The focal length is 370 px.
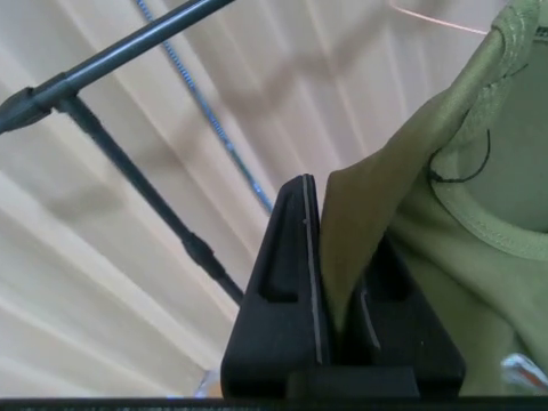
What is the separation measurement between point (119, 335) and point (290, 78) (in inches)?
33.55

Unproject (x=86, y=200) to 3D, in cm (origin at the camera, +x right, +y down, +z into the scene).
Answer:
(-40.2, -1.1, 81.5)

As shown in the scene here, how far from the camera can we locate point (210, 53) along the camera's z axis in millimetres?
676

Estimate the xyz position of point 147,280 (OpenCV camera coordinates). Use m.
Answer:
(-0.324, 0.193, 0.972)

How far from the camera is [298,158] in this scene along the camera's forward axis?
0.894 m

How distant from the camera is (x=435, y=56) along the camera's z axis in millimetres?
816

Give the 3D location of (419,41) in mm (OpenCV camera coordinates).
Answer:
(316, -355, 784)

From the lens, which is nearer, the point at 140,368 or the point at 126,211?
the point at 126,211

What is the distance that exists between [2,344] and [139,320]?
32.8 centimetres

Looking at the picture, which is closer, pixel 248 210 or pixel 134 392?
pixel 248 210

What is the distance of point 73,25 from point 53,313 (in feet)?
2.226

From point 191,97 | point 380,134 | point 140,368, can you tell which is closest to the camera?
point 191,97

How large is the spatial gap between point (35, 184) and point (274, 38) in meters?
0.542

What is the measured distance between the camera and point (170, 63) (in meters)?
0.663

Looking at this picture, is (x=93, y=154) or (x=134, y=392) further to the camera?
(x=134, y=392)

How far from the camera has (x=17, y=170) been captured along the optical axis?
2.348 feet

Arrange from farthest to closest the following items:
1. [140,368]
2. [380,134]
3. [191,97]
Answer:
[140,368] > [380,134] > [191,97]

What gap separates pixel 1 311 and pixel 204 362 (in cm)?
61.7

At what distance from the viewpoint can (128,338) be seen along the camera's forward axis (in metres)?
1.098

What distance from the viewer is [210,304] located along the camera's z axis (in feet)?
3.778

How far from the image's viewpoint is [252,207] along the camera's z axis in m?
0.894

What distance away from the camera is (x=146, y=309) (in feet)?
3.364

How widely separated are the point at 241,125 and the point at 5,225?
1.793 feet
